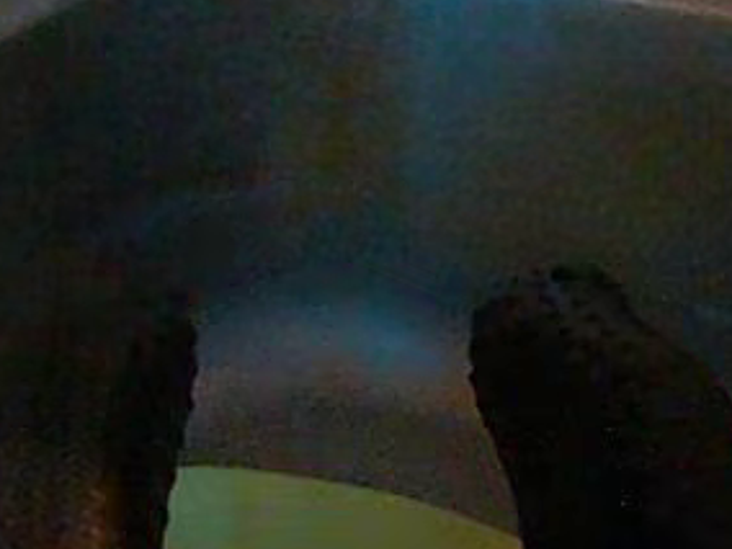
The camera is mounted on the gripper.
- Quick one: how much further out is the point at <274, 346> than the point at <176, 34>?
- 2.7 in.
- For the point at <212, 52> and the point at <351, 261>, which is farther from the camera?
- The point at <351, 261>.
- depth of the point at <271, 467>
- 14.3 in.
